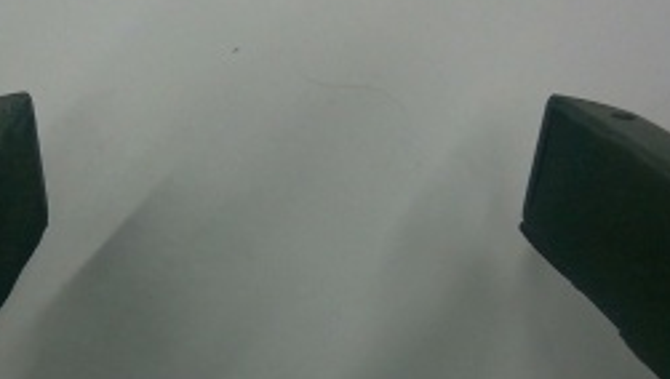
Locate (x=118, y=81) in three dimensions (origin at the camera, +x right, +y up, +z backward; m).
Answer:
(-0.047, 0.024, -0.120)

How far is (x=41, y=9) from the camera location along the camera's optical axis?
12.6cm

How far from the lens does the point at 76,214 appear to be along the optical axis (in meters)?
0.107

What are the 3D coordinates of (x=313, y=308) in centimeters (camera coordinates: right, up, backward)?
(-0.4, -2.1, -10.6)

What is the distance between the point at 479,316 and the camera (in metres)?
0.109

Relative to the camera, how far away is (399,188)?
0.386 ft

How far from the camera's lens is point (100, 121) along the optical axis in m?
0.116

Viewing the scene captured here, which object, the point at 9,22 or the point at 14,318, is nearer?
the point at 14,318

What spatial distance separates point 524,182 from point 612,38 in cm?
4.5

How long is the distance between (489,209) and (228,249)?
0.051 metres

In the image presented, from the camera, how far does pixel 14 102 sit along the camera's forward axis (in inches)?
3.29

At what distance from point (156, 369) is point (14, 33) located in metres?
0.083

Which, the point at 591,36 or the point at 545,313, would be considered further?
the point at 591,36

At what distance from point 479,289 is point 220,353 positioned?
0.048 metres

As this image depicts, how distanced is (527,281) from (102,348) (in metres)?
0.077

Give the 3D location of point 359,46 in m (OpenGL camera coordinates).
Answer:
(0.005, 0.032, -0.131)

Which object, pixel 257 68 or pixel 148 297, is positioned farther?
pixel 257 68

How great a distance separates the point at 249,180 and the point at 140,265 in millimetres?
27

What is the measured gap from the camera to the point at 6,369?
95 mm

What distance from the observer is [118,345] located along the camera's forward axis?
3.89 inches

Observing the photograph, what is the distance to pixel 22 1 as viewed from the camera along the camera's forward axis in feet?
0.414
